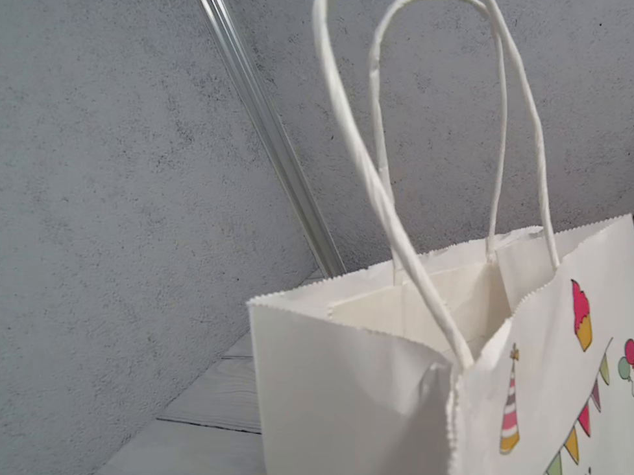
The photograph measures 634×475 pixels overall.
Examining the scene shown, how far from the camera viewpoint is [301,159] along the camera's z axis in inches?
33.65

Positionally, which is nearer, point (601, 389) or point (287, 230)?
point (601, 389)

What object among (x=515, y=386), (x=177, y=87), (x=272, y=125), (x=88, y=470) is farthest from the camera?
(x=272, y=125)

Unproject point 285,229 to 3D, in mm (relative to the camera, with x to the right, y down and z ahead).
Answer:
(-49, -9, 870)

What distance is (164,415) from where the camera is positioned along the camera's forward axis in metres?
0.670

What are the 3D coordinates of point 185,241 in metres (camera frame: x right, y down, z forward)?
(-0.179, 0.012, 0.732)

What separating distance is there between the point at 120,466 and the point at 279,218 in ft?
1.408

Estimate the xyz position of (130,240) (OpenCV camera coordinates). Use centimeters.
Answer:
(-22.9, 1.1, 67.7)

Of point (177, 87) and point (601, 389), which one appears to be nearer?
point (601, 389)

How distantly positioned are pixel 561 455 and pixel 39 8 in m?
0.702

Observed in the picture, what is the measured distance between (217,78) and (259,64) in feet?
0.230

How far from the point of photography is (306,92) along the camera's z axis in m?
0.788

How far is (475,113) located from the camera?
2.085 ft

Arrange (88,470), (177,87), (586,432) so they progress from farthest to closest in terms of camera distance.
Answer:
(177,87), (88,470), (586,432)

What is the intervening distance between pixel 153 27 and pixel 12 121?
0.224m

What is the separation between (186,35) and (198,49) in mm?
21

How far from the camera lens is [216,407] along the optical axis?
0.716 meters

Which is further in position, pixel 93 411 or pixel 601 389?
pixel 93 411

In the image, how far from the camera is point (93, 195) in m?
0.653

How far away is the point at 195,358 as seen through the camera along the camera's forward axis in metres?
0.719

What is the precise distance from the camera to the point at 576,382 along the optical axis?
0.146m

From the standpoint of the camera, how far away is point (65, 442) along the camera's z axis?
1.926 feet

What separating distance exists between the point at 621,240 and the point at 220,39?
0.729 metres
